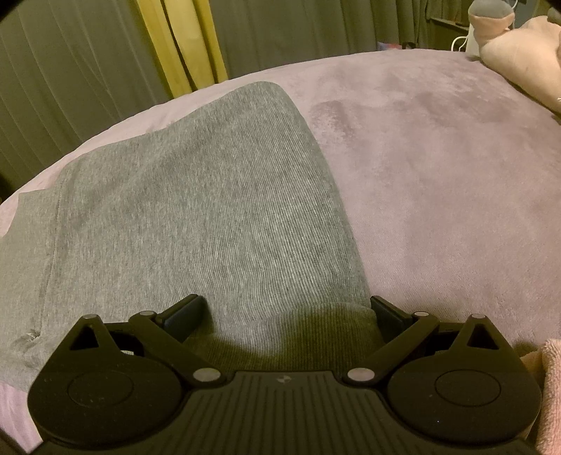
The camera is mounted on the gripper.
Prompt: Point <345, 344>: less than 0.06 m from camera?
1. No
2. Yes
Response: 1

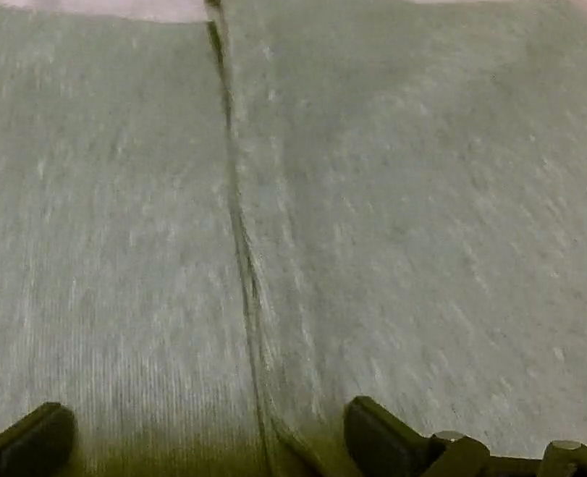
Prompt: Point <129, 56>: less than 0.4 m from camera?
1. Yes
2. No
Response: 1

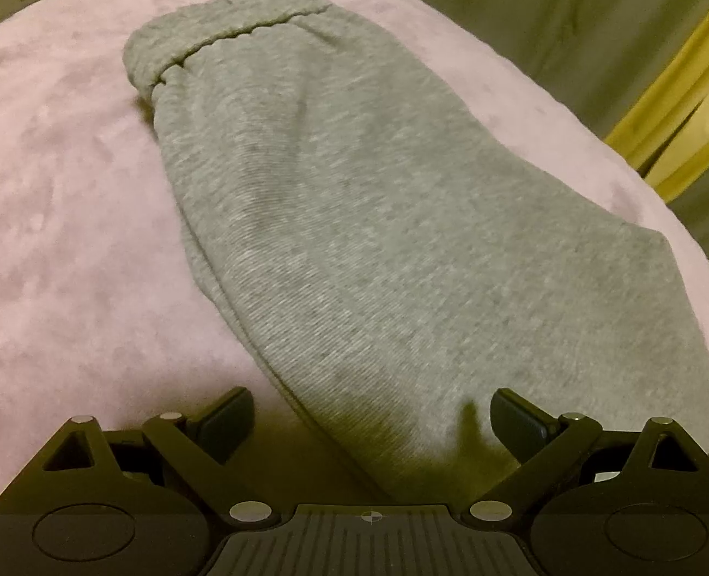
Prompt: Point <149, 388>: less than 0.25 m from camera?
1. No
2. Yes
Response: 2

